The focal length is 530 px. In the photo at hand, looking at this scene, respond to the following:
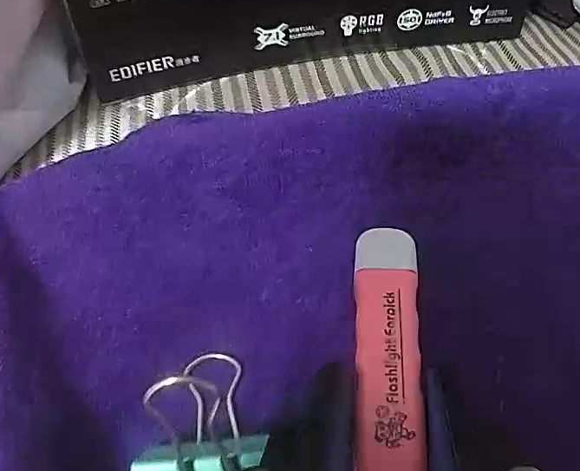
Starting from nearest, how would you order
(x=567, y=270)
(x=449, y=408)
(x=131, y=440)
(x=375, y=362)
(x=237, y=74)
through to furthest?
(x=449, y=408) < (x=375, y=362) < (x=131, y=440) < (x=567, y=270) < (x=237, y=74)

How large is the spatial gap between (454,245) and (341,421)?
9.4 centimetres

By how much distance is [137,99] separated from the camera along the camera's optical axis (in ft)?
0.752

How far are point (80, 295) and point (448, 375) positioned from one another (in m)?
0.114

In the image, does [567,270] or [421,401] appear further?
[567,270]

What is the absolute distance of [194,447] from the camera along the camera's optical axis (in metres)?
0.131

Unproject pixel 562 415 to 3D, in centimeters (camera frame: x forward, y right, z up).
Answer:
(14.1, 8.2, -5.6)

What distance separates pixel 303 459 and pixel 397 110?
121 mm

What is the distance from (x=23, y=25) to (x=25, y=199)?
2.86 inches

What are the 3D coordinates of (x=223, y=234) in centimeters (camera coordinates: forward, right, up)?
(17.2, -2.2, 0.0)

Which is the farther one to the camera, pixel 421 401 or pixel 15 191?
pixel 15 191

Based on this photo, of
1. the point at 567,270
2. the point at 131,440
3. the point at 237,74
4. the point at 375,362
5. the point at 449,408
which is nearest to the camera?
the point at 449,408

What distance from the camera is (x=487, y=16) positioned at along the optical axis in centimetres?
22.9

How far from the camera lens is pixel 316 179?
6.87 inches

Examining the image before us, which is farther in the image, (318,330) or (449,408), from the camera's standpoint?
(318,330)

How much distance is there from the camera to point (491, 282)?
0.546 feet

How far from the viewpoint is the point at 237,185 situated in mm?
170

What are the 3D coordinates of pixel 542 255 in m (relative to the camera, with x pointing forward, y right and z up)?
(0.170, 0.087, -0.007)

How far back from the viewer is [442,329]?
0.522 feet

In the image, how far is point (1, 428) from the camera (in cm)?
12.2

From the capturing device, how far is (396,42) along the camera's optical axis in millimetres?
234

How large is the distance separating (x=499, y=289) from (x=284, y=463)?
0.109 m

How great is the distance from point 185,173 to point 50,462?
9.5cm
